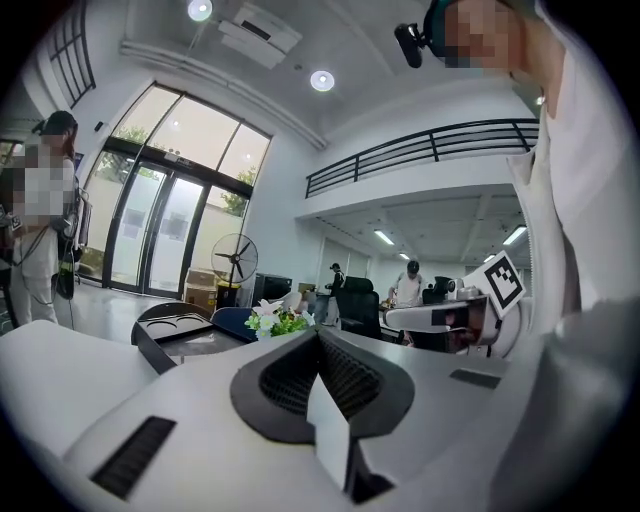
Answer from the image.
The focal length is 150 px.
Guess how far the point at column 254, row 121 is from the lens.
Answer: The range from the camera to the point at column 254, row 121 is 300.2 cm.
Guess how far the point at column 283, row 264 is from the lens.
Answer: The range from the camera to the point at column 283, row 264 is 362.8 cm.
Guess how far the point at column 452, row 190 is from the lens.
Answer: The range from the camera to the point at column 452, row 190 is 151.1 cm.
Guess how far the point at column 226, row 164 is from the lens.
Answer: The range from the camera to the point at column 226, row 164 is 279.0 cm.
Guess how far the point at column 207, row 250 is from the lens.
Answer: The range from the camera to the point at column 207, row 250 is 268.4 cm.
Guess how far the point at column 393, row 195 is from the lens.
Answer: The range from the camera to the point at column 393, row 195 is 206.3 cm.
